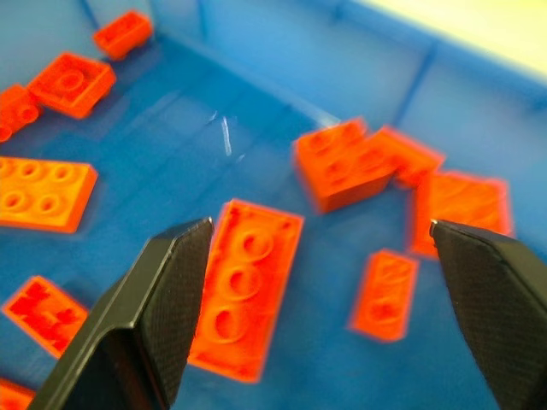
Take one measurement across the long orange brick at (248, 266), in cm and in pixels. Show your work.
Actual size ≈ 7.1 cm
Endpoints: (218, 373), (265, 207)
Size in pixels = sqrt((265 - 218)^2 + (373 - 207)^2) = 173 px
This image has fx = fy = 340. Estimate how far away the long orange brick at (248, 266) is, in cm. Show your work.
Depth = focal length * actual size / size in pixels = 340 * 7.1 / 173 = 14.0 cm
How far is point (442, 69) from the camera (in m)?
0.18
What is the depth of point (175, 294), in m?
0.07
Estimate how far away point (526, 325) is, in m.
0.06
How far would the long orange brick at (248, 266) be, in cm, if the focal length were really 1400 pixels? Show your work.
Depth = focal length * actual size / size in pixels = 1400 * 7.1 / 173 = 57.5 cm
